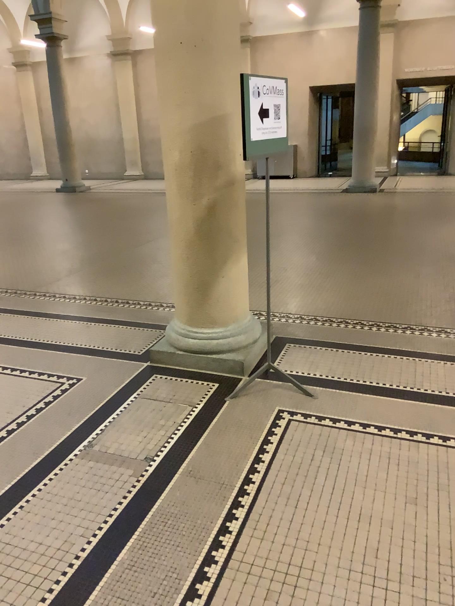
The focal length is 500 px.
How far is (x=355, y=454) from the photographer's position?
2.50 meters

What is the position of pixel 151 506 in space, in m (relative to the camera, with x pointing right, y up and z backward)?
(-0.33, -0.93, -2.22)

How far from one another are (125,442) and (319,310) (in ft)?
7.57

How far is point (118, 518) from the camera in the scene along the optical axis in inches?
84.4

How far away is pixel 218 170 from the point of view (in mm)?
3188

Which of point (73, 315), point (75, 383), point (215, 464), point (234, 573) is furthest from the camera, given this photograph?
point (73, 315)

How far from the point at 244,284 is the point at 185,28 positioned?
1.65 meters

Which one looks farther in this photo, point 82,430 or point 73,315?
point 73,315

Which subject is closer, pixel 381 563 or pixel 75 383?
pixel 381 563

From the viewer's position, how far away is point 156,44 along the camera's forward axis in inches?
117

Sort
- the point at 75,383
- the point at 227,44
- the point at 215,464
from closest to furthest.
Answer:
the point at 215,464, the point at 227,44, the point at 75,383

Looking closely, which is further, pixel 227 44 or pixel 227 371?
pixel 227 371

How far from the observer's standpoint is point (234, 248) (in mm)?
3381

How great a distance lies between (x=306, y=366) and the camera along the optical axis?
135 inches

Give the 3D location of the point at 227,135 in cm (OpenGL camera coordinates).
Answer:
(1, 101, -316)

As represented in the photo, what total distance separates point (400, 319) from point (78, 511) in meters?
2.98

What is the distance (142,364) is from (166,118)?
1683mm

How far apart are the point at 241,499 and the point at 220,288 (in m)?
1.51

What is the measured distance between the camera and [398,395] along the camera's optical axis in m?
3.02

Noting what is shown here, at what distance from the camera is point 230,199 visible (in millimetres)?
3277

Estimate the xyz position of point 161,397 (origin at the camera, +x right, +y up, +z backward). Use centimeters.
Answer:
(-41, -63, -313)

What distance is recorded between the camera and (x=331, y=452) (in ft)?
8.31

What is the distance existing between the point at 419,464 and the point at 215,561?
1098 millimetres
